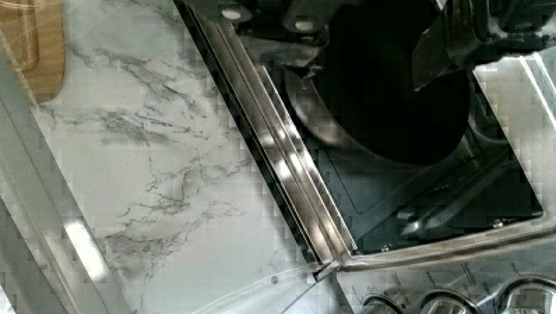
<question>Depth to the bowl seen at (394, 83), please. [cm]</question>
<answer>~38.6cm</answer>
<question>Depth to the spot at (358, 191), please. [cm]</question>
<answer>~36.2cm</answer>
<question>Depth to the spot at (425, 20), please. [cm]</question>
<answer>~37.1cm</answer>
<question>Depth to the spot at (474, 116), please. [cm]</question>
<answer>~44.7cm</answer>
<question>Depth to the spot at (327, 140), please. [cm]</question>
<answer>~32.1cm</answer>
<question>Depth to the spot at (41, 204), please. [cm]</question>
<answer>~21.9cm</answer>
